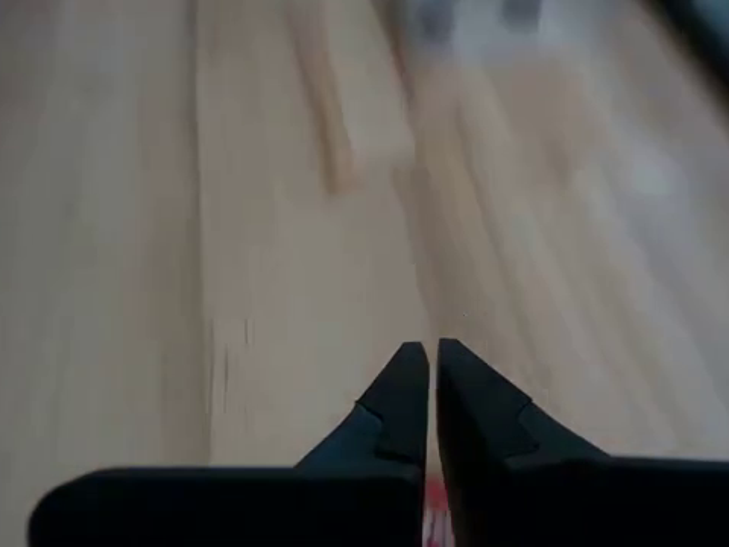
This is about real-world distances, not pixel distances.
the spot at pixel (659, 129) to the spot at pixel (50, 61) straight line: 42.5cm
the spot at pixel (659, 129) depth estimate: 34.9cm
the spot at pixel (210, 102) z-depth: 32.4cm
the spot at pixel (302, 195) distance from viewpoint: 29.2cm
z offset the spot at pixel (50, 61) from the spot at pixel (421, 300): 6.9cm
camera depth of the spot at pixel (52, 256): 25.8cm
the spot at pixel (210, 102) to the spot at pixel (421, 300) straight line: 19.2cm
